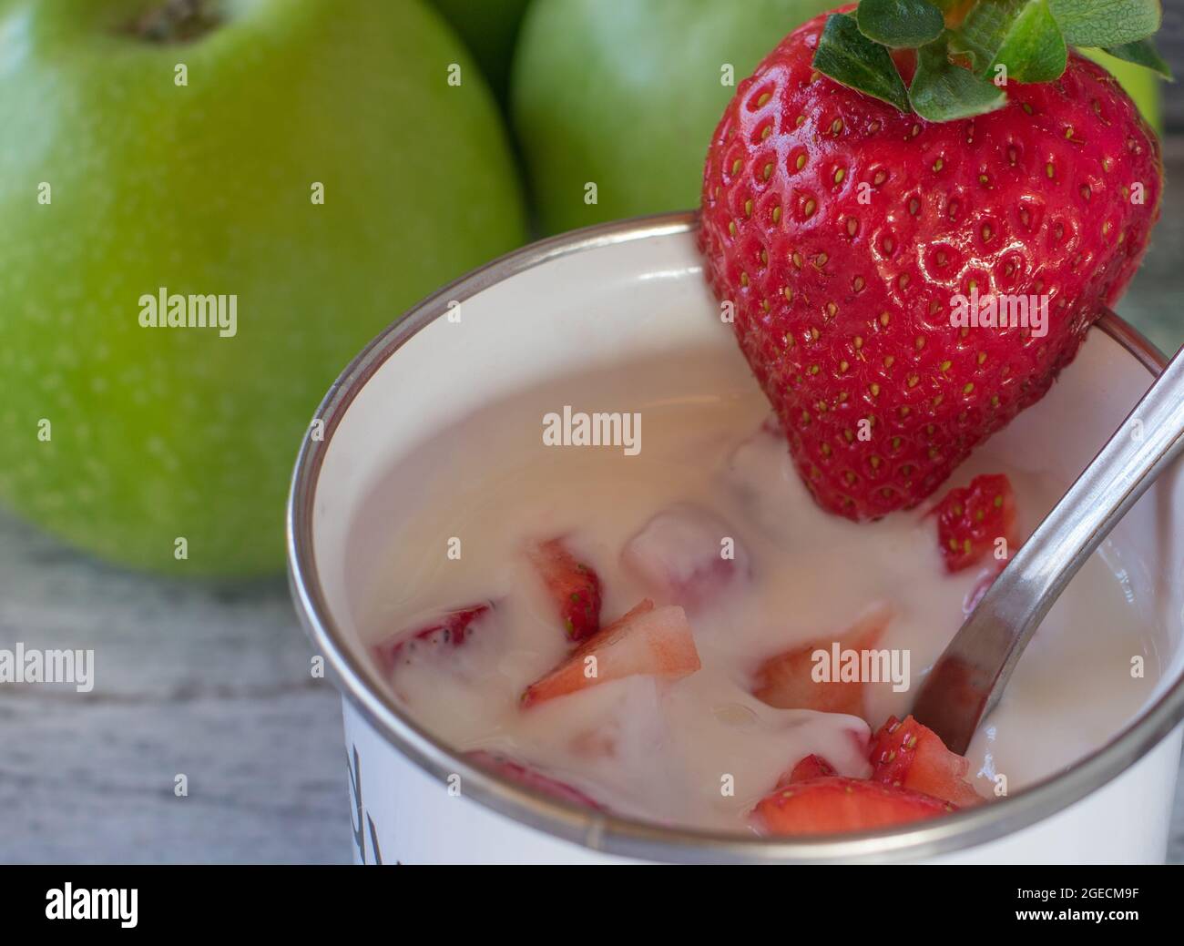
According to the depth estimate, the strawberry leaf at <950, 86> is 180 millimetres from the camera.
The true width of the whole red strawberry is 38 millimetres.
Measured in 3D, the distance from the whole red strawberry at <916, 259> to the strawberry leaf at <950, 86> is 15 millimetres.
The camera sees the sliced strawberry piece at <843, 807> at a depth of 167 millimetres.
